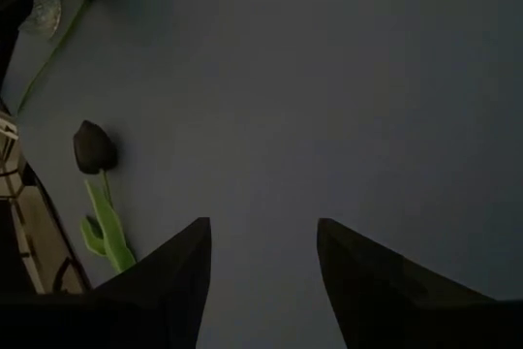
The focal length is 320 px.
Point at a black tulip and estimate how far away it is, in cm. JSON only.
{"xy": [93, 144], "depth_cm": 26.9}
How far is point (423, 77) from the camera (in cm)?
14.5
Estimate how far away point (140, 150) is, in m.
0.27
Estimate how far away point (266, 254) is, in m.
0.19
